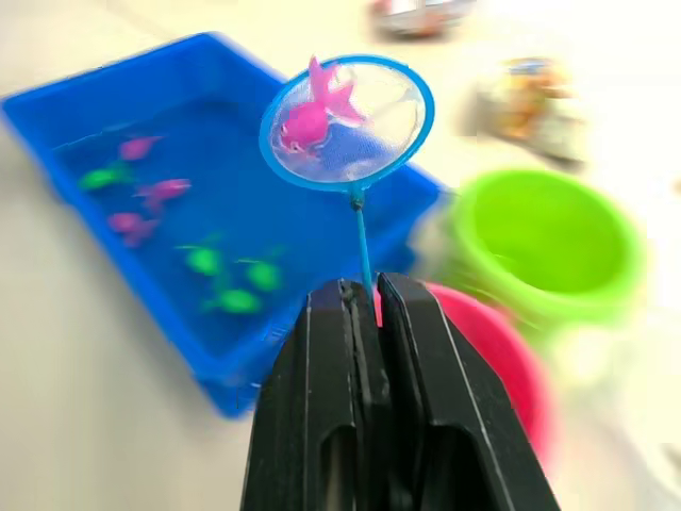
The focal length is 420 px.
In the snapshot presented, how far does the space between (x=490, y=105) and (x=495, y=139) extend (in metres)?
0.039

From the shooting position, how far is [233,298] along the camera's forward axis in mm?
285

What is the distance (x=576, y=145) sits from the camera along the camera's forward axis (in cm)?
42.2

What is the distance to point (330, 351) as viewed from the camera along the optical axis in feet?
0.213

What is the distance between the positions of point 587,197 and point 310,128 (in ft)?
0.632

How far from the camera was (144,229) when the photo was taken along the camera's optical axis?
0.326 metres

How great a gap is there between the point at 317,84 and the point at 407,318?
15.2 cm

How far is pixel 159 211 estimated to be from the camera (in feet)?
1.102

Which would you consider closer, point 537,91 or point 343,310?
point 343,310

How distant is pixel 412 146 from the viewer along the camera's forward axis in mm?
171

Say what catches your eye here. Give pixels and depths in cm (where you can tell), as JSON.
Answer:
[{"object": "net", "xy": [347, 122]}, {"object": "pink fish", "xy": [311, 118], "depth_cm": 18.7}]

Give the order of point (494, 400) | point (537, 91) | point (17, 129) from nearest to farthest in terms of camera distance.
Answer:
point (494, 400) < point (17, 129) < point (537, 91)

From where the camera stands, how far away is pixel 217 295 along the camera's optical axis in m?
0.287

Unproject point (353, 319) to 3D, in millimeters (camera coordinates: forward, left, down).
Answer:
(73, -2, 12)

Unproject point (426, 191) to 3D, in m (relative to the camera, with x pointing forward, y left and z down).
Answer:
(0.283, -0.057, -0.041)

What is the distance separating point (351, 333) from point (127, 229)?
30.9 centimetres

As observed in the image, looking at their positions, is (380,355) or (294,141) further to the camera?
(294,141)

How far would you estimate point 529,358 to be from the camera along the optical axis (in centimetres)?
20.0
